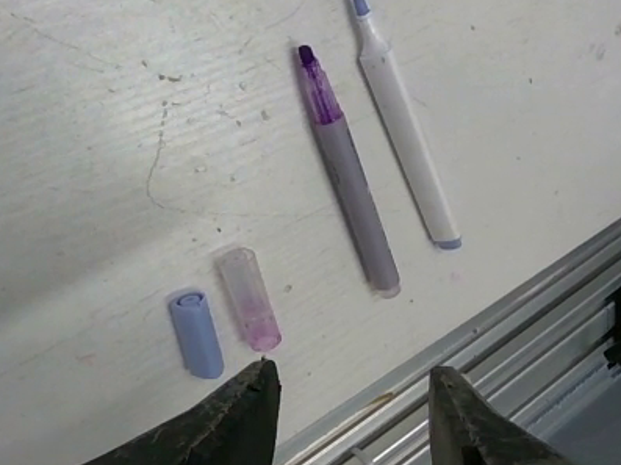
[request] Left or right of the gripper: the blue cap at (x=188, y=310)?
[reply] left
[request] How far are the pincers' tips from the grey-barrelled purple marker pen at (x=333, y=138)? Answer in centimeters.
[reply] 10
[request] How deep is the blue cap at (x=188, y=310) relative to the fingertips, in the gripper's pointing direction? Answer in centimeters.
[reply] 5
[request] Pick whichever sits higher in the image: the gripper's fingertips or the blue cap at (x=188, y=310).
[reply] the blue cap at (x=188, y=310)
